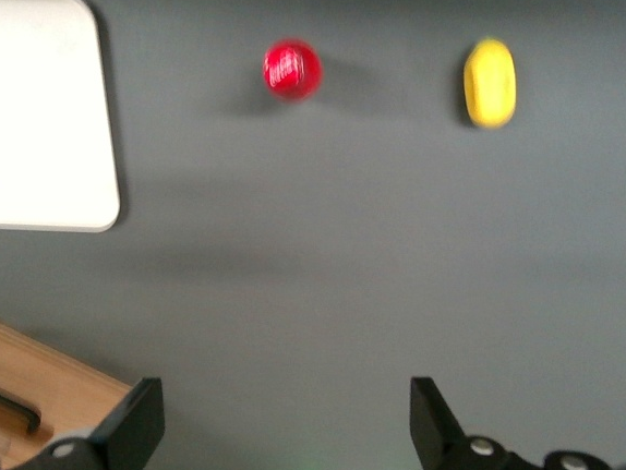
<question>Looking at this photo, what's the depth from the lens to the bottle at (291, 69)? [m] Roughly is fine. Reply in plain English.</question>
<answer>Looking through the camera, the bottle at (291, 69) is about 0.34 meters away.</answer>
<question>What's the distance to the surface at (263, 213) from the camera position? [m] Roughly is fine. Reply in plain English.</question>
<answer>In camera coordinates, the surface at (263, 213) has a depth of 0.52 meters.</answer>
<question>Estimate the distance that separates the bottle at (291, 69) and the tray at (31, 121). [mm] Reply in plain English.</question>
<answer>The distance from the bottle at (291, 69) to the tray at (31, 121) is 340 millimeters.</answer>
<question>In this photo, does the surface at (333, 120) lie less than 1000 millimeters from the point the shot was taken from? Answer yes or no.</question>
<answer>yes</answer>
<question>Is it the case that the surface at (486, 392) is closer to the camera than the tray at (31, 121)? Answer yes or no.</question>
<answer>no</answer>
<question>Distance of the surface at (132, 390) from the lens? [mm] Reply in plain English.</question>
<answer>The camera sees the surface at (132, 390) at a depth of 127 millimeters.</answer>
